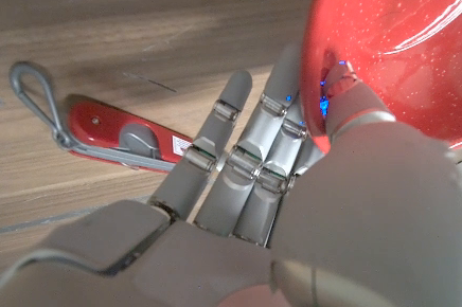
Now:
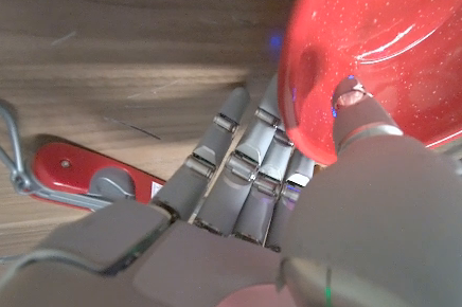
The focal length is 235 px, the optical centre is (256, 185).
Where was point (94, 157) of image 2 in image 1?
[119, 114]
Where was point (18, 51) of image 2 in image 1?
[42, 11]
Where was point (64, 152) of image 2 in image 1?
[93, 110]
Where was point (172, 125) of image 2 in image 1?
[186, 76]
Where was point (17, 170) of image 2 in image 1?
[57, 129]
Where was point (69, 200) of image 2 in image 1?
[103, 155]
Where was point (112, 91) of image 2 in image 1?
[129, 45]
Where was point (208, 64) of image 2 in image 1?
[216, 6]
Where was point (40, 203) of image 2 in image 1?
[76, 163]
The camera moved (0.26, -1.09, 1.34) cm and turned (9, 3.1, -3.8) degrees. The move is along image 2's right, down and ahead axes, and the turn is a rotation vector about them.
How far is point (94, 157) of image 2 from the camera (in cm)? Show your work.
Match in image 1: (119, 114)
Lens distortion: small, but non-square pixels can throw off triangulation
Depth ≈ 16.7 cm
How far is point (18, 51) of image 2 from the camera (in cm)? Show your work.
Match in image 1: (42, 11)
Lens distortion: small, but non-square pixels can throw off triangulation
Depth ≈ 11.0 cm
